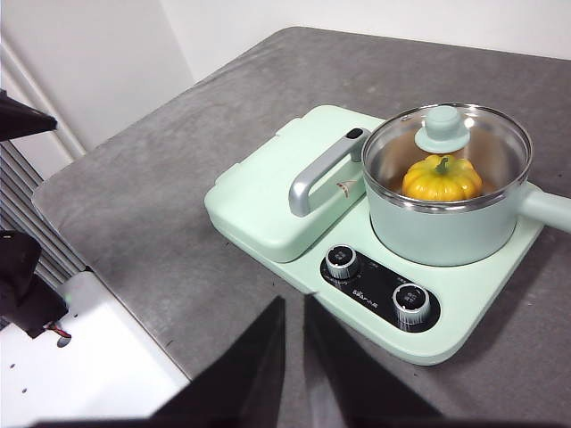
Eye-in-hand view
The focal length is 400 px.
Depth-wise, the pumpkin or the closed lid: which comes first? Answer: the closed lid
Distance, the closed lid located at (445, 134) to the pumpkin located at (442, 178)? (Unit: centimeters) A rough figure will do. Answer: 7 cm
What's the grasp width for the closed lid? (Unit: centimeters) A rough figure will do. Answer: 10 cm
